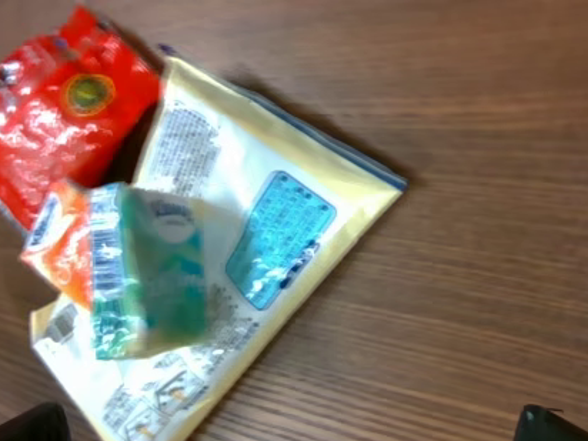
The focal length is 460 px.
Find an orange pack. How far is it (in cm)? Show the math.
Pixel: (56, 254)
Opposite edges: (55, 183), (55, 287)
Size in pixels = 287 - 183 = 104 px
Actual size ~ 5.9 cm
Depth = focal length * actual size / size in pixels = 460 * 5.9 / 104 = 26.1 cm
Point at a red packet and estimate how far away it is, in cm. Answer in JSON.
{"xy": [72, 90], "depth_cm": 26.3}
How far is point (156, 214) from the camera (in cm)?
20.1
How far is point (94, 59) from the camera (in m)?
0.271
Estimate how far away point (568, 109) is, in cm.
17.8
